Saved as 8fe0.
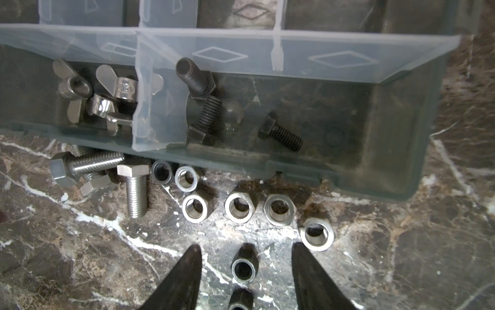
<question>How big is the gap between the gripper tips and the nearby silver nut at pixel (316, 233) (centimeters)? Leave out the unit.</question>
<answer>7.3</answer>
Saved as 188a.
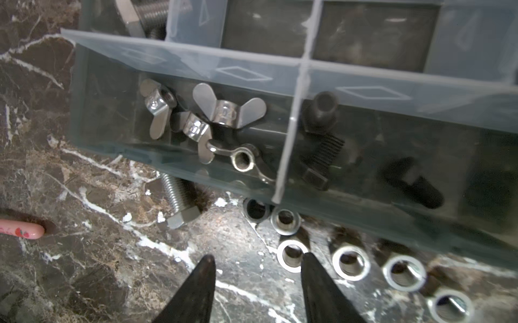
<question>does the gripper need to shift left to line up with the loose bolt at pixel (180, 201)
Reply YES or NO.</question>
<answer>YES</answer>
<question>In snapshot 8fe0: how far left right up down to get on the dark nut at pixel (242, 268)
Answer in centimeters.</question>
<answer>left: 0.3, down: 6.1</answer>
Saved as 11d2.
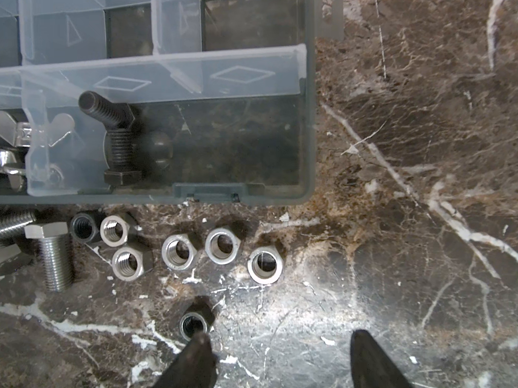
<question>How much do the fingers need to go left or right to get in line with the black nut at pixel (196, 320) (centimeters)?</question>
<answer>left: 6.0</answer>
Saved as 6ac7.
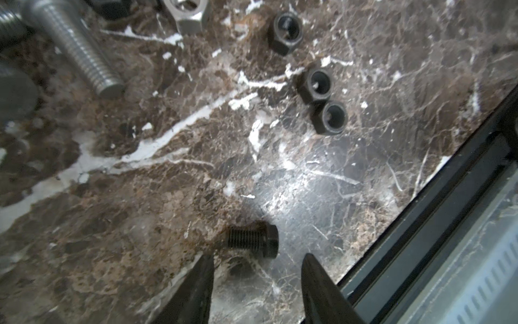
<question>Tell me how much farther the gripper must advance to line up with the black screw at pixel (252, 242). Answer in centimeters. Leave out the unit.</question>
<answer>1.6</answer>
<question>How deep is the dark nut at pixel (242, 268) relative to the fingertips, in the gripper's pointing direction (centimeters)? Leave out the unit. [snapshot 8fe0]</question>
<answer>3.0</answer>
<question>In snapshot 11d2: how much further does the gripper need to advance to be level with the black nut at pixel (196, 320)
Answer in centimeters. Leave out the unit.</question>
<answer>6.8</answer>
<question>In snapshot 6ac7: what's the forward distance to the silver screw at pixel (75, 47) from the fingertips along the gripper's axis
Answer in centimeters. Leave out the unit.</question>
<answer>4.0</answer>
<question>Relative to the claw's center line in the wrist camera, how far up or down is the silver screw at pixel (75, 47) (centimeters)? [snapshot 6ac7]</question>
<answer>up: 9.4</answer>
